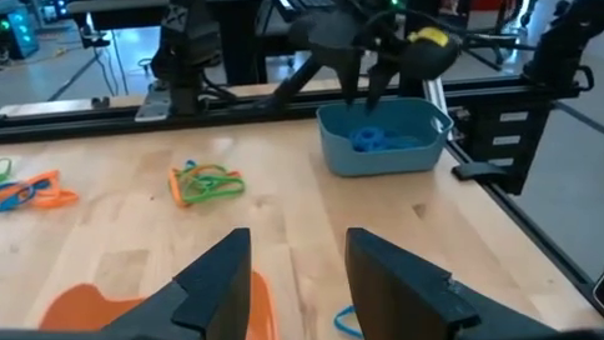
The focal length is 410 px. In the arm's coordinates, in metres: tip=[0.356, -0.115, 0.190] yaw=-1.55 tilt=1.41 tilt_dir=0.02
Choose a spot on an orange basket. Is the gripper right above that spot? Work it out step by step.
Orange basket: pixel (82, 310)
Going straight down, the gripper lands: below the image
Gap right in the image ≈ -0.149 m
Gap up in the image ≈ 0.126 m
Image right, in the arm's axes = (cos(yaw), sin(yaw)) = (cos(-1.55), sin(-1.55)) = (0.021, -1.000)
Image up, in the arm's axes = (-sin(yaw), cos(yaw)) = (1.000, 0.021)
Move = gap right × image right + gap up × image up = -0.149 × (0.021, -1.000) + 0.126 × (1.000, 0.021) = (0.123, 0.152) m
Target = tip + move = (0.356, -0.115) + (0.123, 0.152) = (0.479, 0.037) m
Length of the move = √(0.123² + 0.152²) = 0.196 m
Lined up (within 0.02 m)? 0.196 ≥ 0.02, so no
